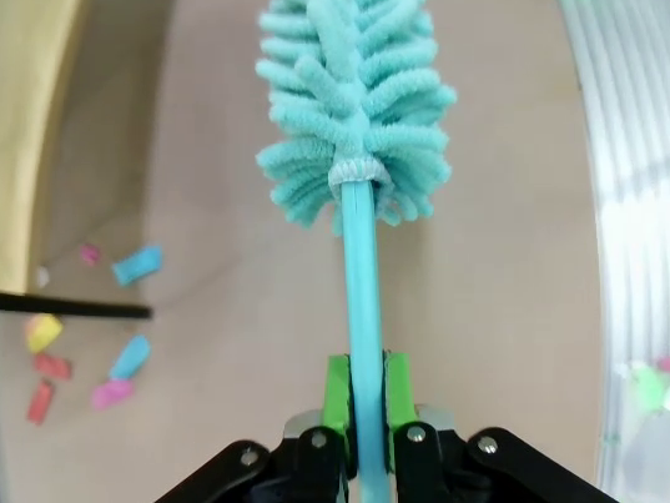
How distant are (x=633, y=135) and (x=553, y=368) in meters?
0.36

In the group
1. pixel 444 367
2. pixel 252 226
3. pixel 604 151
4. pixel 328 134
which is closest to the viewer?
pixel 328 134

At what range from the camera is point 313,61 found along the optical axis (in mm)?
121

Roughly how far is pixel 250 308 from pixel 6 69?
0.27m

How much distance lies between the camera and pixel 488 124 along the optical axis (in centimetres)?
36.2

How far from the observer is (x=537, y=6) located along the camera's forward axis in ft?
1.23

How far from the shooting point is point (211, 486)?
8.9 centimetres

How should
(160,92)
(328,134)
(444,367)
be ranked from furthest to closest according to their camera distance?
(160,92), (444,367), (328,134)

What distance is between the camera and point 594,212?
341 mm

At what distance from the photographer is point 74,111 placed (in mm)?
419

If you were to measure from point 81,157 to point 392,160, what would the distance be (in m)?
0.40

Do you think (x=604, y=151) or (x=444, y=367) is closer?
(x=444, y=367)

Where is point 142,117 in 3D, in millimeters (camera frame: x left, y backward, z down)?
(188, -404, -131)

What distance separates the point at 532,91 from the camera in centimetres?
36.2

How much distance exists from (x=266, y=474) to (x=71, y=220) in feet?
1.31

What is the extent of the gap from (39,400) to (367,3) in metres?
0.46

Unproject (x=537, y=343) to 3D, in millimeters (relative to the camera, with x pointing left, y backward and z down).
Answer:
(-161, -332, 74)

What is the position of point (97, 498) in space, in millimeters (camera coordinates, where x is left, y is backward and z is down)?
(232, -353, 241)

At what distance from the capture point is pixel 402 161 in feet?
0.43

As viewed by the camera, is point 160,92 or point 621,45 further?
point 621,45

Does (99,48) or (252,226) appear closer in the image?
(252,226)

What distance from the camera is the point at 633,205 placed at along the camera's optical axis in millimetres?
470

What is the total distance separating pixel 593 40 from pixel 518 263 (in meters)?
0.40
